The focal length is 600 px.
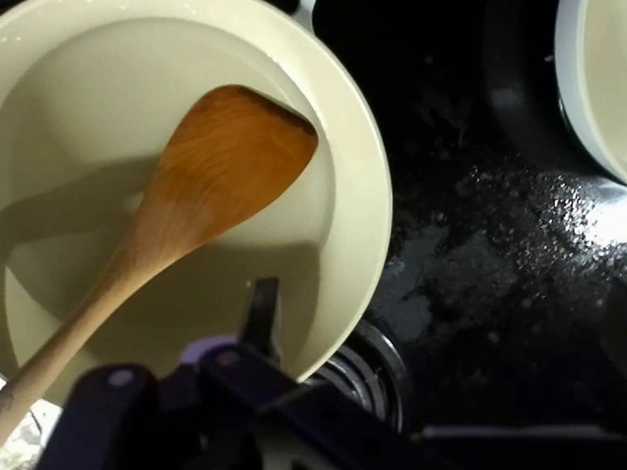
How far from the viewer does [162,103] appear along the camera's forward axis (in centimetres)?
40.1

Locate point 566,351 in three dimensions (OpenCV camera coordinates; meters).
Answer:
(0.240, 0.110, 0.557)

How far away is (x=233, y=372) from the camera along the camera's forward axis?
0.108 meters

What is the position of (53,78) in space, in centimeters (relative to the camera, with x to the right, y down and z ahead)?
(-15.9, -9.6, 37.5)

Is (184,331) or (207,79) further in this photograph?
(184,331)

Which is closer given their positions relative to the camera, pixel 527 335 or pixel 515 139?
pixel 515 139

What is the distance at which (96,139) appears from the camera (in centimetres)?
39.8

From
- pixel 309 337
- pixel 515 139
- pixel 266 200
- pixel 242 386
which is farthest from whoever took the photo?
pixel 515 139

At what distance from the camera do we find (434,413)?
537 millimetres

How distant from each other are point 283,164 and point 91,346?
17.3cm

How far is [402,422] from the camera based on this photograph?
525 millimetres

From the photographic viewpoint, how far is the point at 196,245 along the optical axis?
388 millimetres

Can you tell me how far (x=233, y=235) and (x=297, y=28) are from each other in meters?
0.171

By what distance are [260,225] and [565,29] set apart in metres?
0.266

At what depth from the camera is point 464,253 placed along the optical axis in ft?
1.667

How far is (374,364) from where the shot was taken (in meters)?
0.504

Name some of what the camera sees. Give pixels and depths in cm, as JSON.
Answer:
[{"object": "cooking stick", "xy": [131, 259], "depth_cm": 36.2}, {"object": "white pot", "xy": [359, 194], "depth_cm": 38.5}]

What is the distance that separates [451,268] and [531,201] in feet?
0.300
